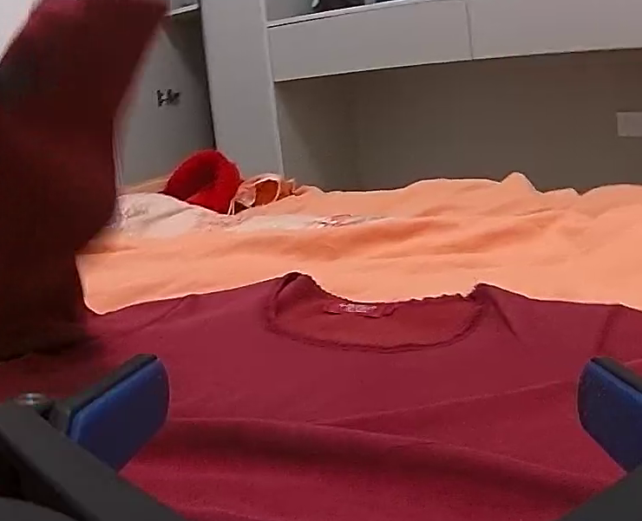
(1) How far away does the surface at (239, 55) sit from the point where this was shot? Give it in mm.
Solution: 2116 millimeters
(2) What's the depth of the surface at (202, 368) in this frame? Give it in mm.
Solution: 422 millimeters
(3) Camera distance of the surface at (548, 97)? Give it in mm.
Solution: 2099 millimeters
(4) am i right that the surface at (324, 489) is further from camera than the surface at (9, 29)
Solution: no
(5) So how far away from us is the surface at (382, 504) in this picture? Give it in mm.
Solution: 254 millimeters
